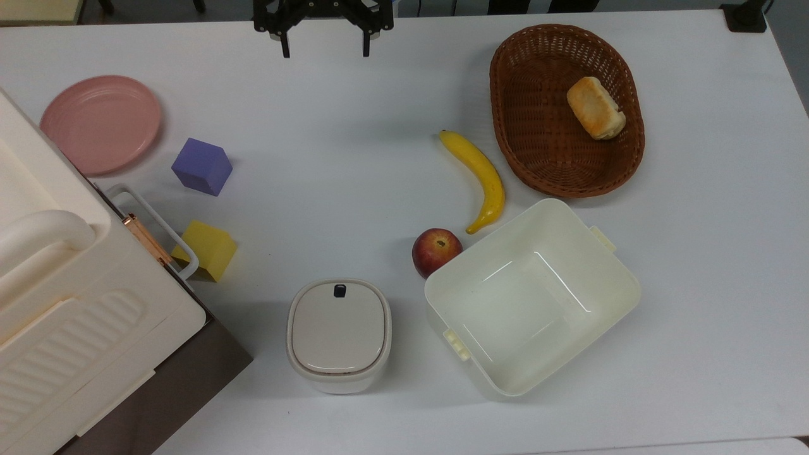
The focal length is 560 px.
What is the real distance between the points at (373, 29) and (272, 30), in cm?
11.0
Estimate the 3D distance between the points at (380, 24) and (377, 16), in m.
0.010
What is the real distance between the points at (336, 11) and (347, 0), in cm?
1.6
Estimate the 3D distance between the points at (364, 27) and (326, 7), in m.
0.050
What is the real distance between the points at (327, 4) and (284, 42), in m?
0.074
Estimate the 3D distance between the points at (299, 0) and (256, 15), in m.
0.050
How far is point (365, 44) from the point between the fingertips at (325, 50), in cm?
5.1
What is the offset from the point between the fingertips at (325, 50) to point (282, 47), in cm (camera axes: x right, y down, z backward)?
-4.5, 0.5, 2.6
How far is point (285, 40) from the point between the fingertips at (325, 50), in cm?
5.3
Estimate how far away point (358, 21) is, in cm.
60.5
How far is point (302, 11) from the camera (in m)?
0.582
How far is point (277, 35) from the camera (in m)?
0.618
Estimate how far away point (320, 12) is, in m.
0.595
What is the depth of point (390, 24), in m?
0.619
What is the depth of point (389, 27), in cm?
62.4
